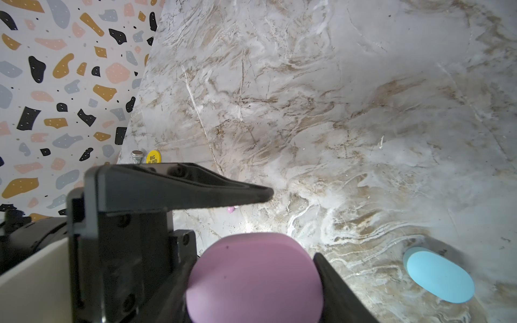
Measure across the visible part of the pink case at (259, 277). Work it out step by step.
Physical size ≈ 5.6 cm
Edges: (189, 277), (320, 277)
Apparent size = 320 - 189 = 131 px
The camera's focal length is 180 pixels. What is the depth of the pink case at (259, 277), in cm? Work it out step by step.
Depth = focal length * physical size / apparent size = 180 * 5.6 / 131 = 7.7 cm
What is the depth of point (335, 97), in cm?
29.5
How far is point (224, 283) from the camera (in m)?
0.075
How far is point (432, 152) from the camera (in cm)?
23.7
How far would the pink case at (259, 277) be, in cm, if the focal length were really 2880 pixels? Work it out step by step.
Depth = focal length * physical size / apparent size = 2880 * 5.6 / 131 = 123.1 cm
